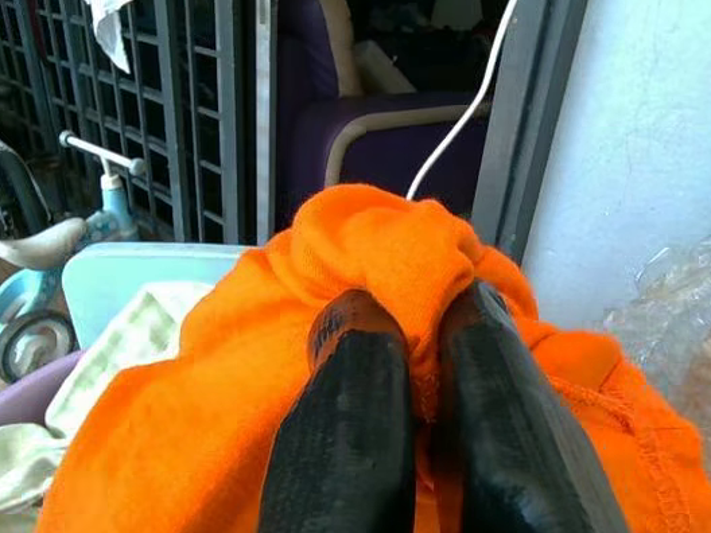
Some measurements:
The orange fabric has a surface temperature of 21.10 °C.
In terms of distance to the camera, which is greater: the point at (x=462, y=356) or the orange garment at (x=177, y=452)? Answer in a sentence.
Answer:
The orange garment at (x=177, y=452) is the farther one.
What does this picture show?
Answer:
It shows a gripper with two dark fingers holding a bright orange cloth in front of an open doorway with a dark metal grille beside it.
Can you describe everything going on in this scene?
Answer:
Two dark gripper fingers are pinching a bright orange piece of fabric in the foreground. To the left are a pale blue plastic item, a light checkered cloth, a purple rim and what looks like a small blue child's trike or bike, beside a dark metal grille. Behind the fabric is a doorway with a purple and beige padded seat and a white cable, and on the right are a pale wall and some clear crinkled plastic.
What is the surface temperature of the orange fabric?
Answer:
The orange fabric's surface temperature is 21.10 °C.
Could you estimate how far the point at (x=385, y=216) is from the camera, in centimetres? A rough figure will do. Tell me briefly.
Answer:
Roughly 10 cm.
